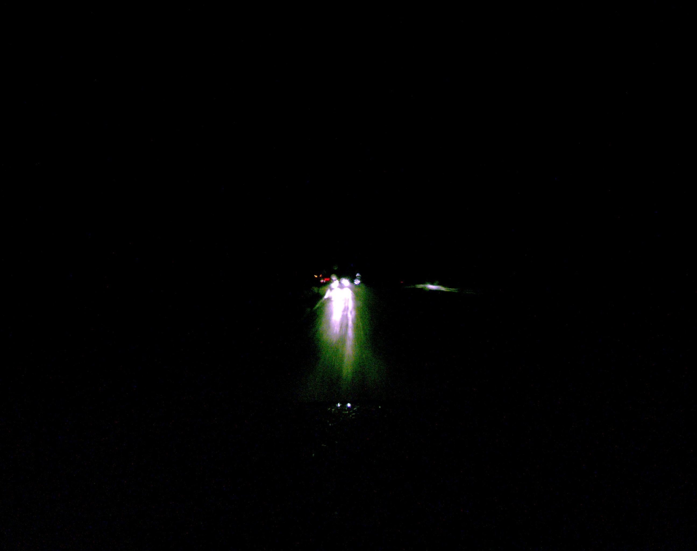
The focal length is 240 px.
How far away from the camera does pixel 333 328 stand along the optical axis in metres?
7.98

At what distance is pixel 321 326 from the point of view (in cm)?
823

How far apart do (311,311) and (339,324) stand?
2966mm

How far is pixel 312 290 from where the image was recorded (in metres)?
22.8

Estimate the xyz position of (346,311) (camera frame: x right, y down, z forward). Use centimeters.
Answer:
(-17, 156, 1149)

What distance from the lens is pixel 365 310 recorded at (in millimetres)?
11645

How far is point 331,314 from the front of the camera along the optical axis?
11005mm

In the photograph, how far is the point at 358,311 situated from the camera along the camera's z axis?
11356mm

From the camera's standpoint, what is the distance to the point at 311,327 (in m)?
8.27

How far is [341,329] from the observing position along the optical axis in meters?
7.69

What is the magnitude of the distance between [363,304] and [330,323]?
5.27m

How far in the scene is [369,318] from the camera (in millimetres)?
9597

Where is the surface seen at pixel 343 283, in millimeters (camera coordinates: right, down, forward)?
(-992, 726, 36828)

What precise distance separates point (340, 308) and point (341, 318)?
3.01 meters

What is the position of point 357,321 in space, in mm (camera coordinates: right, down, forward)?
(287, 1619, 9071)
